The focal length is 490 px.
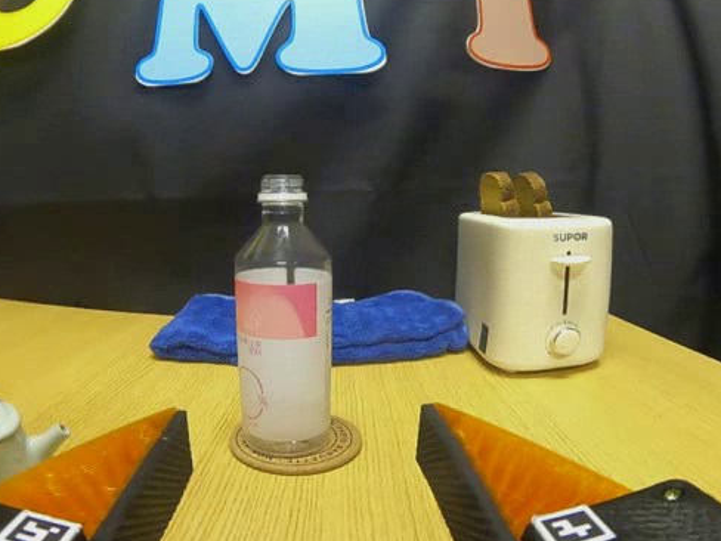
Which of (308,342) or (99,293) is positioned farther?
(99,293)

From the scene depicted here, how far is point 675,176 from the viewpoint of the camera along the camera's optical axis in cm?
59.8

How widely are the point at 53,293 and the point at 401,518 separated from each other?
681mm

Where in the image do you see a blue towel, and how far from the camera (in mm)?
[386,324], 491 mm

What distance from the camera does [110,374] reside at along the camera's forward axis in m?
0.40

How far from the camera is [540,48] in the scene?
1.970 ft

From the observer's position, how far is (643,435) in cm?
27.2

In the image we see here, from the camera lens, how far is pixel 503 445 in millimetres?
124

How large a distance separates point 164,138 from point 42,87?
0.26 m

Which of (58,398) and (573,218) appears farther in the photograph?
(573,218)

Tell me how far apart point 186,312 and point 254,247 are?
34.3cm

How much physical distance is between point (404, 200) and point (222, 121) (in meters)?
0.28

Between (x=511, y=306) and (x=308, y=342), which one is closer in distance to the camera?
(x=308, y=342)

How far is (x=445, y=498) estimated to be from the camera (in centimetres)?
12.0

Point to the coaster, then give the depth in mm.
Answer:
(297, 451), 273 mm

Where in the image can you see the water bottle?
(284, 321)

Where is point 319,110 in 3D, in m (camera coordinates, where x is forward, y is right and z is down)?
(0.609, -0.053, -0.249)

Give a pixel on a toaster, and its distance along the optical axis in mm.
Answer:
(538,288), 392 mm

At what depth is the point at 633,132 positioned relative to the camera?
59.9 centimetres

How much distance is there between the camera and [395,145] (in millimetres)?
623

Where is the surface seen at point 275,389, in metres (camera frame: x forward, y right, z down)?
(0.261, -0.047, 0.079)
